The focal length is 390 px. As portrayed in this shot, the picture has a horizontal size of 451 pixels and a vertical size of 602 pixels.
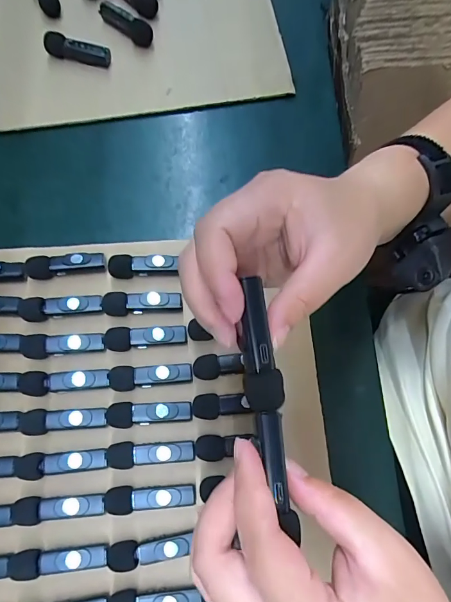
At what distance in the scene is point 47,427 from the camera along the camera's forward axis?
278mm

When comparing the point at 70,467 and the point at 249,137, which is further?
the point at 249,137

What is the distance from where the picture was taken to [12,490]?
0.26m

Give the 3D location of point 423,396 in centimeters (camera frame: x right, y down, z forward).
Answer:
(16.0, 8.1, 31.4)

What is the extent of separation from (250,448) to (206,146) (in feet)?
1.03

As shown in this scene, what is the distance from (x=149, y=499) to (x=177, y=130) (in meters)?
0.34

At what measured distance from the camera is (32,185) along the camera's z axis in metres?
0.38

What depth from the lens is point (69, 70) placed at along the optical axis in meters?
0.44

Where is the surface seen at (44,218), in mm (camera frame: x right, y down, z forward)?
(-165, -69, 368)

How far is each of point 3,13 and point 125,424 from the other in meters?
0.45

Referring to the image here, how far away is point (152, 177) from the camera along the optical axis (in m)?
0.39

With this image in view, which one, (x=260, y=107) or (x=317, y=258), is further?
(x=260, y=107)

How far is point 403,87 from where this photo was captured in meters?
0.63

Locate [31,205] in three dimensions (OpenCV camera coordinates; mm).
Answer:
(-177, -80, 370)

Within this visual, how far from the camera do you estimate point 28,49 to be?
43.8cm

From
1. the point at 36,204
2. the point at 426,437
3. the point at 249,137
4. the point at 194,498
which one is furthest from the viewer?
the point at 249,137

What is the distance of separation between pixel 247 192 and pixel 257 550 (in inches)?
6.12

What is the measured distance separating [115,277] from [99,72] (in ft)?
0.76

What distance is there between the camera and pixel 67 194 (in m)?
0.38

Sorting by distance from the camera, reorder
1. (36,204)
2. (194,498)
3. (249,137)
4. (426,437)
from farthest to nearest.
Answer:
(249,137), (36,204), (426,437), (194,498)

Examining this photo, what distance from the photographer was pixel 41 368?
0.30m

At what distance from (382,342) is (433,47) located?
47.6 cm

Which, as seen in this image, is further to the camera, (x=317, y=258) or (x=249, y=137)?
(x=249, y=137)
